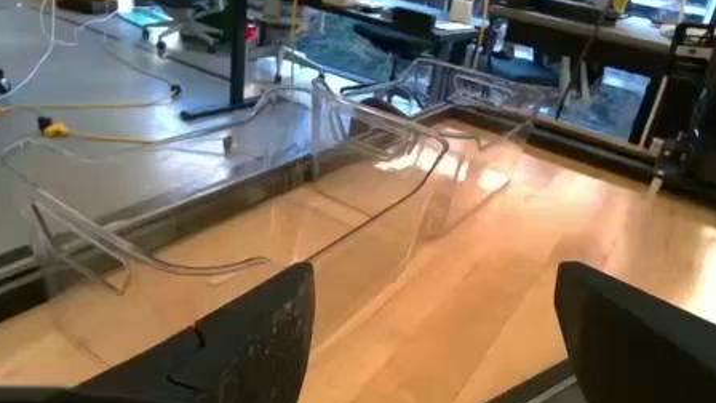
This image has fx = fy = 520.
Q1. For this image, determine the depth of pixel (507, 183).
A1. about 0.62 metres

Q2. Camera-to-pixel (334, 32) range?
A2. about 3.94 metres

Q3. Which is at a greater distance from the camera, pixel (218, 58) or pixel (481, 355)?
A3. pixel (218, 58)

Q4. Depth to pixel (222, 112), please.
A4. about 3.24 metres

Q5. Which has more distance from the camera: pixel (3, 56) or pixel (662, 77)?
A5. pixel (3, 56)

